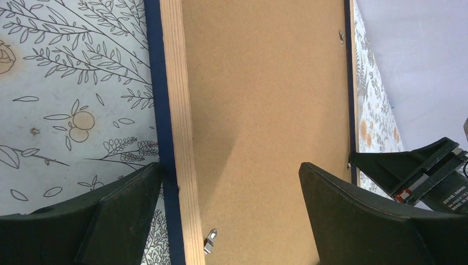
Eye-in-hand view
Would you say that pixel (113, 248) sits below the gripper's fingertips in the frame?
Yes.
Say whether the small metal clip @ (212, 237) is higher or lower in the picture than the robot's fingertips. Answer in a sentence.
In the picture, the small metal clip @ (212, 237) appears lower than the robot's fingertips.
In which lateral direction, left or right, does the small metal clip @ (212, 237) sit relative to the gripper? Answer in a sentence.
Relative to my fingers, the small metal clip @ (212, 237) is on my left.
